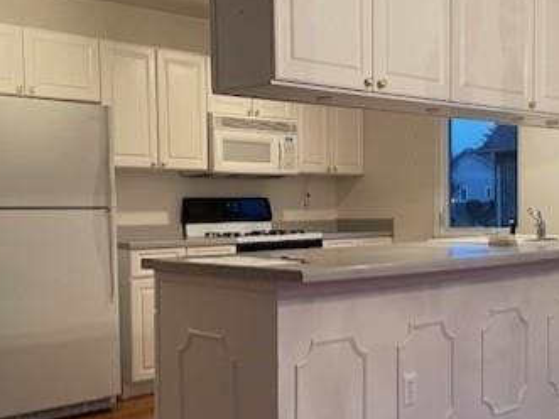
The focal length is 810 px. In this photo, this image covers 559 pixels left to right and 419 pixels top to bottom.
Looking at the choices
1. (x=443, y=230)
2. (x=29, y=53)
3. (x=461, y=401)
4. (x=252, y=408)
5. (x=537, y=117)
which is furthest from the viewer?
(x=443, y=230)

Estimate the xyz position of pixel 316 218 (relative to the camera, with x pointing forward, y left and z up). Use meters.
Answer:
(6.41, -0.30, -0.08)

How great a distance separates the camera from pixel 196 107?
5.28m

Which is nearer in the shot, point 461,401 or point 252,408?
point 252,408

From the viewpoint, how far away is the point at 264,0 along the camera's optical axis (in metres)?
2.74

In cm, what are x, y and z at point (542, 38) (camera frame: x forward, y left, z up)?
(366, -120, 78)

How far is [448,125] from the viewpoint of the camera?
574cm

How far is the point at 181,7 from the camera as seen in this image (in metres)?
5.47

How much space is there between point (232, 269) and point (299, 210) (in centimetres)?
369

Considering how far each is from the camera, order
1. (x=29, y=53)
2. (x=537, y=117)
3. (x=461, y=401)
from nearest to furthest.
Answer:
1. (x=461, y=401)
2. (x=537, y=117)
3. (x=29, y=53)

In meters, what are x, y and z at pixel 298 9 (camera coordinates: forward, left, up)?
(2.77, -0.07, 0.67)

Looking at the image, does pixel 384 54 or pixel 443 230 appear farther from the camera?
pixel 443 230

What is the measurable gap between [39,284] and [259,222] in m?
1.94

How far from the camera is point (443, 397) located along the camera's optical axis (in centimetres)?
300

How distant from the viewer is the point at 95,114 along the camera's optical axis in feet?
14.7

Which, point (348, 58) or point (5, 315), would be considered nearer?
point (348, 58)

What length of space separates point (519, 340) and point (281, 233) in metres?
2.67

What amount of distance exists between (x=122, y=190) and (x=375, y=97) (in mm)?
2641

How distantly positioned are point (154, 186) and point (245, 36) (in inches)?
108

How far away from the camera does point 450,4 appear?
10.6 feet

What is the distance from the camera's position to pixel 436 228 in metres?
5.76

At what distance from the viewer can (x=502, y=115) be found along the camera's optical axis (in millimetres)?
3685

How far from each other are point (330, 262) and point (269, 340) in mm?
378
